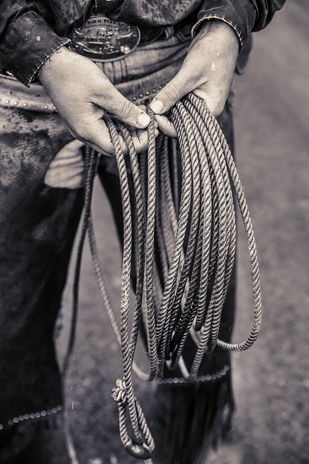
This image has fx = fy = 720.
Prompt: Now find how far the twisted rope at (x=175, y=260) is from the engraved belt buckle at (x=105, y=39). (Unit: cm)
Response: approx. 34.6 cm

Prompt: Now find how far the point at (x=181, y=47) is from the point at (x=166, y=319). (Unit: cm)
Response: approx. 42.3 cm

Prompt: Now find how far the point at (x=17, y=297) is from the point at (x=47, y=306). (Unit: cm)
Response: approx. 10.2 cm

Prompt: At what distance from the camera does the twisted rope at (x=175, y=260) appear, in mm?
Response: approx. 1015 mm

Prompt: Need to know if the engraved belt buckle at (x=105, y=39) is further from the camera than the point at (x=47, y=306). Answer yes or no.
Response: no

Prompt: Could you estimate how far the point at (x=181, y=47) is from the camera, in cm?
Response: approx. 112.9 cm

